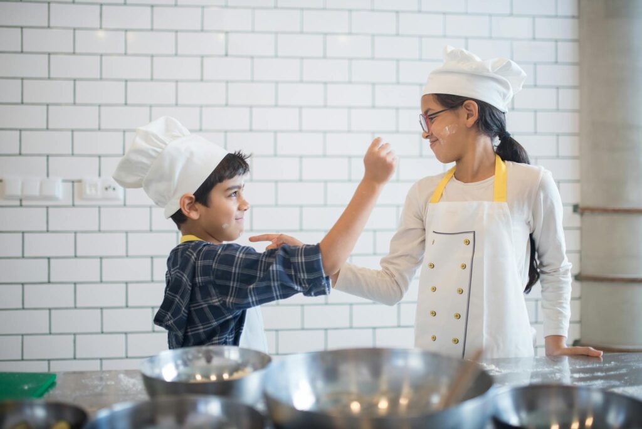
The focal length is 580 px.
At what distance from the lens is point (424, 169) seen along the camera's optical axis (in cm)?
295

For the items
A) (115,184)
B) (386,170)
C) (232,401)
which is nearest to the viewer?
(232,401)

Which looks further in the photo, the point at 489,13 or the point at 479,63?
the point at 489,13

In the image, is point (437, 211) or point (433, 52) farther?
point (433, 52)

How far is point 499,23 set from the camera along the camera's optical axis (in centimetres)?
300

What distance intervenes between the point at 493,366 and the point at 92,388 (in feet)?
2.64

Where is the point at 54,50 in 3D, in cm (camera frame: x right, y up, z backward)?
(-126, 77, -276)

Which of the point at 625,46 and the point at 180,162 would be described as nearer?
the point at 180,162

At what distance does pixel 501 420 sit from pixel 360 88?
2376mm

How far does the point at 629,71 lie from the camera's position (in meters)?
2.88

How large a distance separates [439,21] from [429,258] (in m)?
1.64

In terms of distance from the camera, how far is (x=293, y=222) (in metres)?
2.87

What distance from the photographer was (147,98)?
2.80m

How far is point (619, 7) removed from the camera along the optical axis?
9.44 feet

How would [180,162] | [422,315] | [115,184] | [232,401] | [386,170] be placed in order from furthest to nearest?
[115,184] > [422,315] > [180,162] > [386,170] > [232,401]

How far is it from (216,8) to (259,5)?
8.1 inches

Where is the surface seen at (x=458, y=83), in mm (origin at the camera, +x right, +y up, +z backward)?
(426, 405, -1808)

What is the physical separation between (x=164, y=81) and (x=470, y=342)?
1913 millimetres

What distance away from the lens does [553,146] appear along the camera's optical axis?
3.02 metres

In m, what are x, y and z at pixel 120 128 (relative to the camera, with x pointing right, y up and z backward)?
(-0.96, 0.41, -2.79)

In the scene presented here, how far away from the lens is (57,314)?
2.75m

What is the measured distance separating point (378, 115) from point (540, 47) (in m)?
0.93

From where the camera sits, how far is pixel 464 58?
5.95 feet
